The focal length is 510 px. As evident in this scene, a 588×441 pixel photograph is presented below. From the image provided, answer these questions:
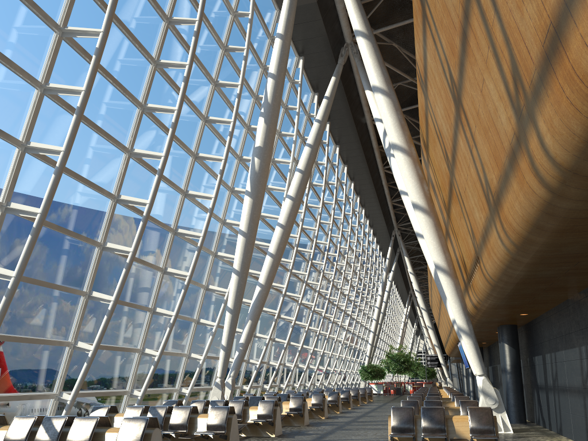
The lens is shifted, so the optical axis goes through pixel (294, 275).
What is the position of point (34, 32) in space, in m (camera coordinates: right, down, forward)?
(-4.45, -4.16, 8.67)

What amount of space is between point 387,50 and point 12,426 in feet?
75.6

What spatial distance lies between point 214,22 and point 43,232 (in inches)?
314

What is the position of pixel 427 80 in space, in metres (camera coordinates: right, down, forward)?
(2.46, -3.59, 9.34)

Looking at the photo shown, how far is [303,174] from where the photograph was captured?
18138 mm

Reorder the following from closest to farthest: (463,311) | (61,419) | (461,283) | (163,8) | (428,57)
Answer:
(61,419)
(428,57)
(163,8)
(463,311)
(461,283)

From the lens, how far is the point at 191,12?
1290 cm

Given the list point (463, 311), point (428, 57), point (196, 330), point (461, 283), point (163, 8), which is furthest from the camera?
point (196, 330)

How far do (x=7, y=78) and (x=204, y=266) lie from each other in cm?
851

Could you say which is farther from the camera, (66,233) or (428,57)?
(66,233)

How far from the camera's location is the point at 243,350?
1615 cm

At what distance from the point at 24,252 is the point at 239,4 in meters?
10.7

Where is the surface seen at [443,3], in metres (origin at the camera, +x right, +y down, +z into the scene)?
(1.90, -3.46, 6.44)

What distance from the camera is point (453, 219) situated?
1174cm

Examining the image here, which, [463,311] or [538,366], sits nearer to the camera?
[463,311]

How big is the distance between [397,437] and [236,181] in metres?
10.8

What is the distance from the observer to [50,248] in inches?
390

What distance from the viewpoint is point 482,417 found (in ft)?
29.2

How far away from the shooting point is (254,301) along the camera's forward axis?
655 inches

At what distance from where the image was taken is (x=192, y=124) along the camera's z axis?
1393cm

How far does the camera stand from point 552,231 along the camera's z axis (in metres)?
5.99

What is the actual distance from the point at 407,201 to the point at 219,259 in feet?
21.4

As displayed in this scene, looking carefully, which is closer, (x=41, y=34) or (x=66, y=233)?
(x=41, y=34)
